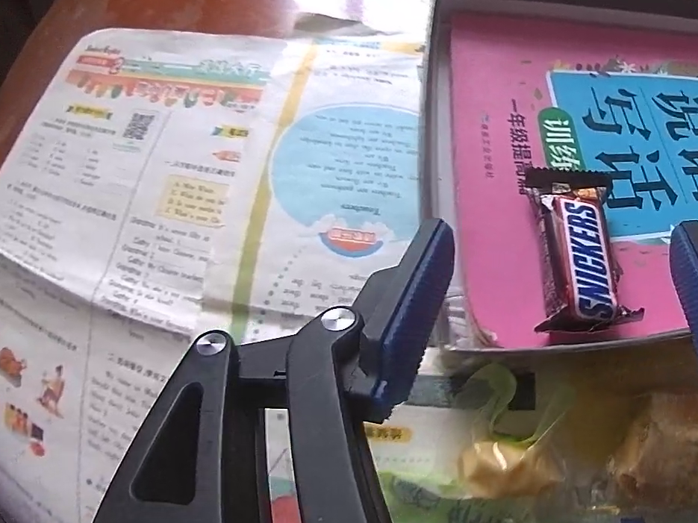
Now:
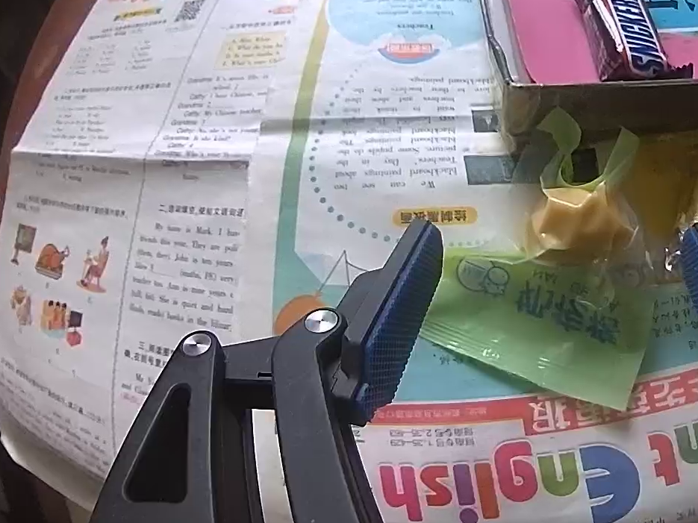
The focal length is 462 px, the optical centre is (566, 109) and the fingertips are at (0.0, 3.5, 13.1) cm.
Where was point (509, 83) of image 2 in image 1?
[443, 346]
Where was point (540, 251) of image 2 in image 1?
[469, 492]
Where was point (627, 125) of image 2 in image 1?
[568, 369]
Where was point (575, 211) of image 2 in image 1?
[502, 472]
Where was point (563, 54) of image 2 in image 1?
[510, 278]
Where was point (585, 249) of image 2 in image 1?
[511, 497]
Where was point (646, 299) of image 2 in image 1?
out of view
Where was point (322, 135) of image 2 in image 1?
[262, 326]
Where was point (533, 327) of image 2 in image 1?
out of view
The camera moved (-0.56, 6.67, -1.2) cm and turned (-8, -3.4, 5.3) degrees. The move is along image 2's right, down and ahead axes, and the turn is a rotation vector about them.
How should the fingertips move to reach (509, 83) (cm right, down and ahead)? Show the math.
Match in image 1: (443, 346)
Lens distortion: too large to triangulate
Depth by eye ≈ 15.1 cm
Right of the camera = (x − centre x) × depth / focal length = (509 − 566) × 15.1 / 462 = -1.9 cm
Down from the camera = (y − centre y) × depth / focal length = (83 − 109) × 15.1 / 462 = -0.8 cm
Offset = (right, down, depth) − fingertips = (-1.9, -0.8, 15.1) − (0.0, 3.5, 13.1) = (-1.9, -4.3, 2.0) cm
Would the fingertips close on that exact spot? no
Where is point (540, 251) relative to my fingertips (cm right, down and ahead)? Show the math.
Match in image 1: (469, 492)
Lens distortion: too large to triangulate
Depth by eye ≈ 13.8 cm
Right of the camera ≈ -0.8 cm
Down from the camera ≈ 4.4 cm
Offset = (right, down, depth) − fingertips = (-0.8, 4.4, 13.8) − (0.0, 3.5, 13.1) = (-0.8, 0.9, 0.7) cm
Would the fingertips close on that exact spot? maybe
